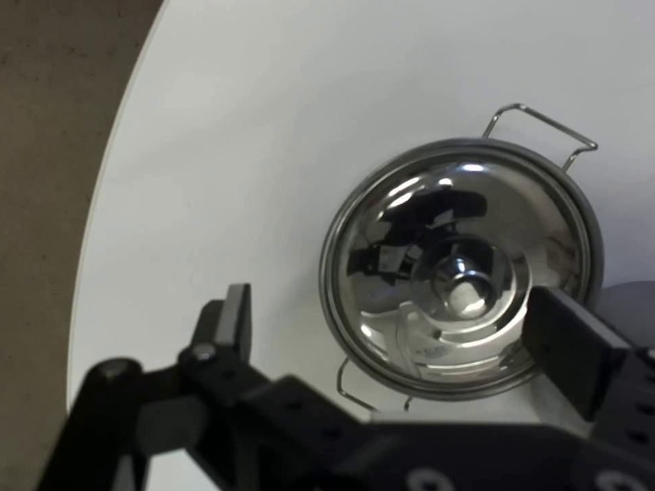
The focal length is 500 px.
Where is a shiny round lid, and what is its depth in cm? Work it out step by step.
Position in the image: (465, 226)
Edges: (371, 374), (541, 157)
Size in pixels = sqrt((541 - 371)^2 + (374 - 157)^2) = 276 px
True size ≈ 10.1 cm
Distance = focal length * true size / size in pixels = 500 * 10.1 / 276 = 18.3 cm
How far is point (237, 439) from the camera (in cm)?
9.8
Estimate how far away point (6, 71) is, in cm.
97.4
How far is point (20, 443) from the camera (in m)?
1.210
